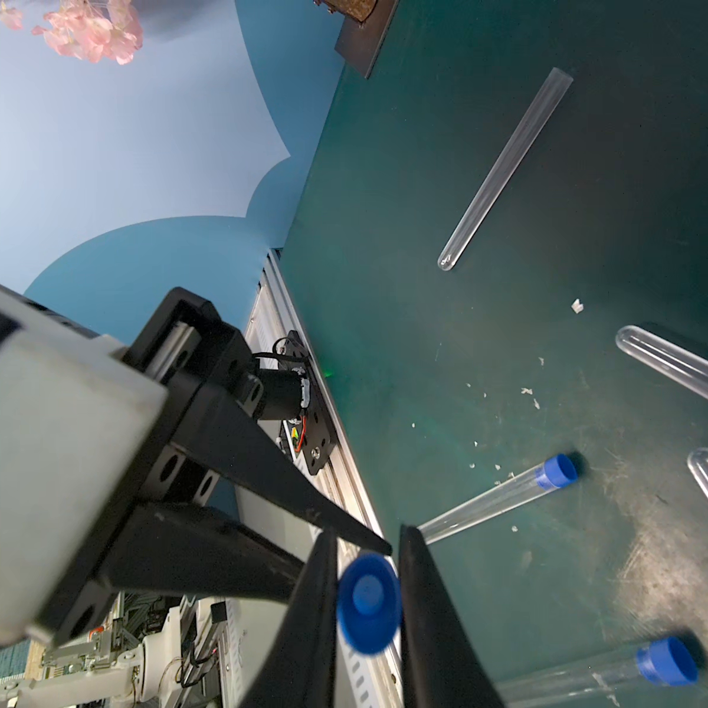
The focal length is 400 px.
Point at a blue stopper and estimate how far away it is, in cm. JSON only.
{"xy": [664, 662], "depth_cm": 17.9}
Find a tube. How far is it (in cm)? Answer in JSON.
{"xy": [554, 473], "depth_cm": 23.4}
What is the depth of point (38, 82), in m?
0.492
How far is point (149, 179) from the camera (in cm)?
59.5
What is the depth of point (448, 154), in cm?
35.6
